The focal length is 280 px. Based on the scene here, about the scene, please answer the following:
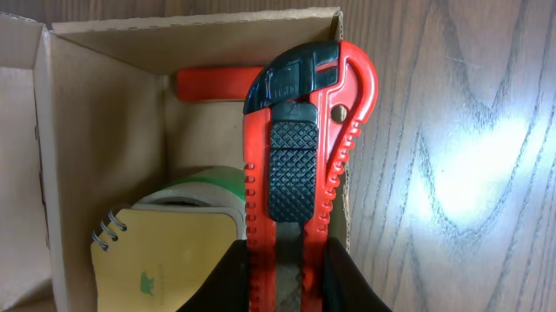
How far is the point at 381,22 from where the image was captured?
0.206 m

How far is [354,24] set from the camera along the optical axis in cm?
20.8

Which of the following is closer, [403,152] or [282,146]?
[282,146]

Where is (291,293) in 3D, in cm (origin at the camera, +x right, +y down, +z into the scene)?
(0.3, 4.2, 8.6)

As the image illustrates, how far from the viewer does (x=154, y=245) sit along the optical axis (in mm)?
137

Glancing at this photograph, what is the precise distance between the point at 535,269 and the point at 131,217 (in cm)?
27.8

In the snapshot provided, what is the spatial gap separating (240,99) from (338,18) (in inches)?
3.62

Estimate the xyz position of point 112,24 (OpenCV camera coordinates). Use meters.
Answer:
(-0.076, -0.060, 0.126)

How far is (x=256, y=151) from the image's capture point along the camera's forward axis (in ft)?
0.269

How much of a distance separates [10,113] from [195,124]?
0.480 feet

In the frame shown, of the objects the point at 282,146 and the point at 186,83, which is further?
the point at 186,83

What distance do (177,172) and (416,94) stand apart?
0.195 metres

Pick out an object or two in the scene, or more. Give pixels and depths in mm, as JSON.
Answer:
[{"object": "red cutter", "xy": [300, 165], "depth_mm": 80}, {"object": "box", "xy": [105, 130], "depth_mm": 165}]

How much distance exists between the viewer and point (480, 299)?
0.214 metres

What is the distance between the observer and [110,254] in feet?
0.466

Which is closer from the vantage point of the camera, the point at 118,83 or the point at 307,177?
the point at 307,177

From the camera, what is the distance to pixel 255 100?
8.0 cm

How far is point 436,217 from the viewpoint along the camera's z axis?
0.213 m
